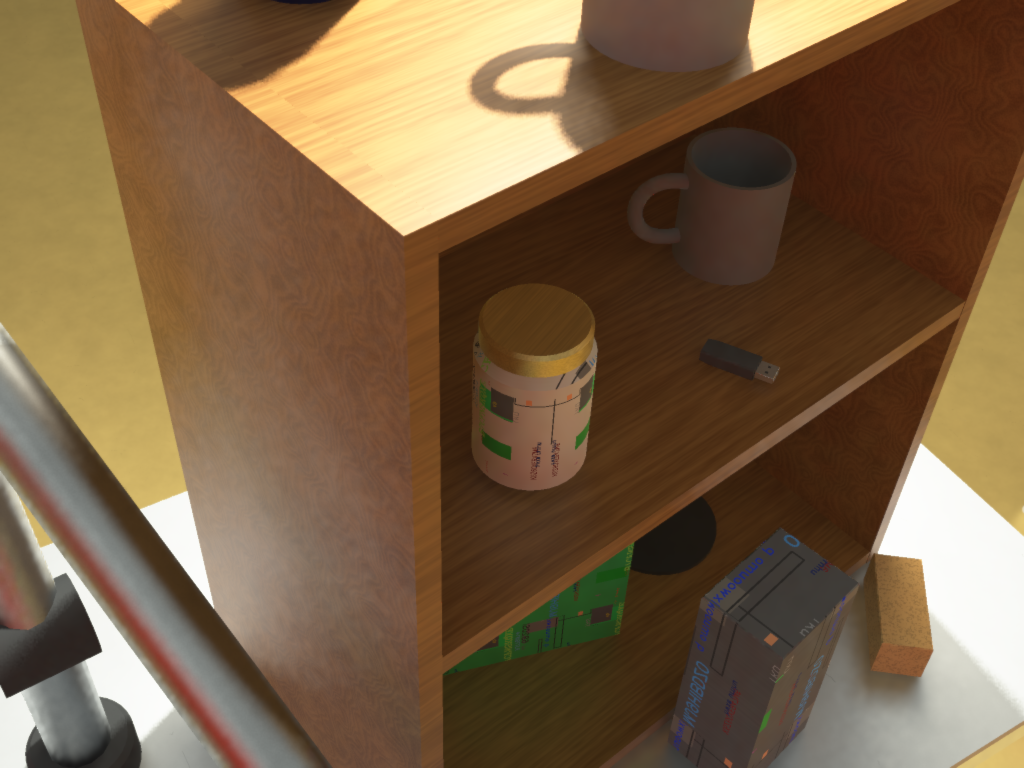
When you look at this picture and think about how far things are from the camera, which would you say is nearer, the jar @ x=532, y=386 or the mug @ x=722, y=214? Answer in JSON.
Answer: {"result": "jar"}
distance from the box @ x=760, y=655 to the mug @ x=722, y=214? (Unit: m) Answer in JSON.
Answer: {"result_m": 0.273}
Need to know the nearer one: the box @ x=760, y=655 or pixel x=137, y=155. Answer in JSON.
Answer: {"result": "pixel x=137, y=155"}
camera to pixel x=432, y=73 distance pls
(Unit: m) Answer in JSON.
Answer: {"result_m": 0.491}
